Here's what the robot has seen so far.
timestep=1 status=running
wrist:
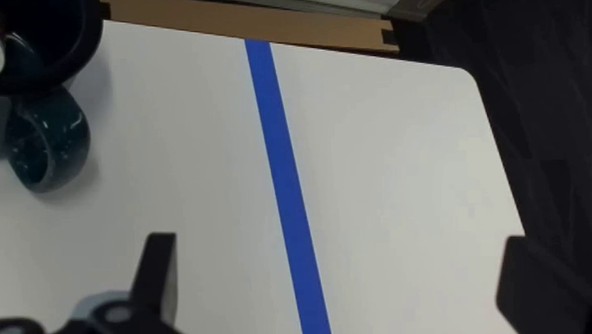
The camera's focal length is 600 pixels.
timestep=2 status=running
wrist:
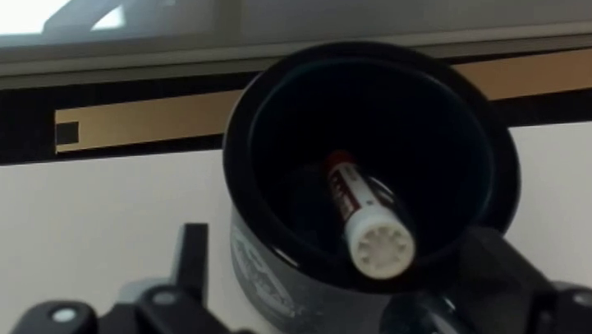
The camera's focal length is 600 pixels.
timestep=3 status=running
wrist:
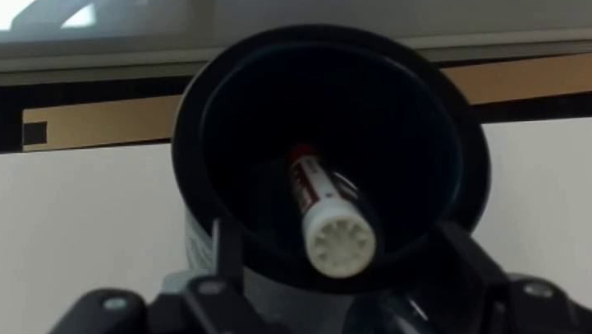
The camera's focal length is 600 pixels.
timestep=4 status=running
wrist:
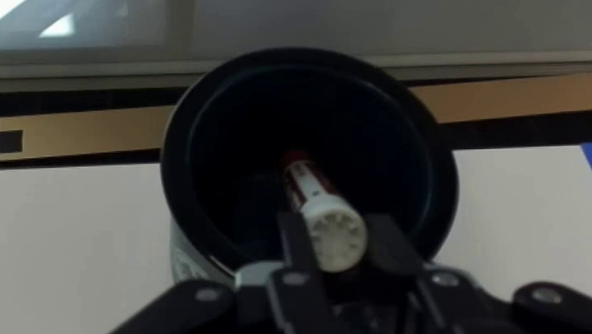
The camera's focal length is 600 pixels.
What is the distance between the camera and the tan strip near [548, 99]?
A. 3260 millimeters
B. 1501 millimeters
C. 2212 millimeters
B
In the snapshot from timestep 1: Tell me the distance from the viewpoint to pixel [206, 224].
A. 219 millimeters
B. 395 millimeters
B
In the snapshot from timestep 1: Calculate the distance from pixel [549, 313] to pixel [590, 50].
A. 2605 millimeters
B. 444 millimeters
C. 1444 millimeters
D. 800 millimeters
A
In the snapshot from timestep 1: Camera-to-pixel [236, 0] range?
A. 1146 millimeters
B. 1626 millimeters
B
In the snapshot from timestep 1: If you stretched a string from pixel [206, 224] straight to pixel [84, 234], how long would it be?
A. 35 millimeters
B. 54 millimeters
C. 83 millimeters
C
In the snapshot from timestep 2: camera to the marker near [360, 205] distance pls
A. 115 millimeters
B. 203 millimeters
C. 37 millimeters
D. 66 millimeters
B
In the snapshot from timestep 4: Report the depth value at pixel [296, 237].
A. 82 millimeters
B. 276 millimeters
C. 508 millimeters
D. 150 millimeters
D
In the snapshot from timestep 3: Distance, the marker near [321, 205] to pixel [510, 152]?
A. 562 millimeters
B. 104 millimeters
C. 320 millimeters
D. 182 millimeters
D
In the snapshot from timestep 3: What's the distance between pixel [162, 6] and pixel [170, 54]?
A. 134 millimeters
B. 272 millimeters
A
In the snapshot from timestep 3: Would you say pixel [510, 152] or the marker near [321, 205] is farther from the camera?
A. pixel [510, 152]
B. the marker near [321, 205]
A
